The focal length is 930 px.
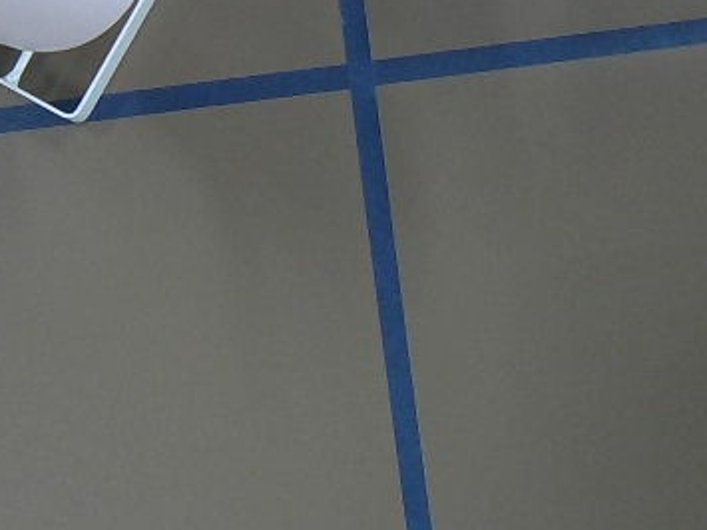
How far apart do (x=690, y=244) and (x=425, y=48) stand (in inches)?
5.12

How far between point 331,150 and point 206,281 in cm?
7.1

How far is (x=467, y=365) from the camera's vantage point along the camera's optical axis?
36.8cm

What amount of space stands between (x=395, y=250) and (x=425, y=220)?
0.65 inches

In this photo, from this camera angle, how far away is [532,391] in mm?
370

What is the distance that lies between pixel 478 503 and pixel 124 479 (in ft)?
0.461

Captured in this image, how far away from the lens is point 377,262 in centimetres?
36.5

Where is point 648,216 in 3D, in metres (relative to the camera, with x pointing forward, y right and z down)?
(0.370, 0.116, -0.019)

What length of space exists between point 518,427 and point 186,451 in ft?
0.433

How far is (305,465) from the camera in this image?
36.6cm

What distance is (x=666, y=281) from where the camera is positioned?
14.60 inches

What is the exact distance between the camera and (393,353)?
14.42 inches

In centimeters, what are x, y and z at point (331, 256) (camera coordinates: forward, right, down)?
(36.4, -0.9, -0.4)

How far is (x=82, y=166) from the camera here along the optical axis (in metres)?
0.358

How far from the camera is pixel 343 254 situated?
0.364 meters

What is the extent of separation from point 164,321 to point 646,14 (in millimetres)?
224

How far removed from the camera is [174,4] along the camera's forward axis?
0.358 meters

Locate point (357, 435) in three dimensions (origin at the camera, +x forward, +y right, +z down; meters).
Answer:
(0.367, 0.002, 0.067)
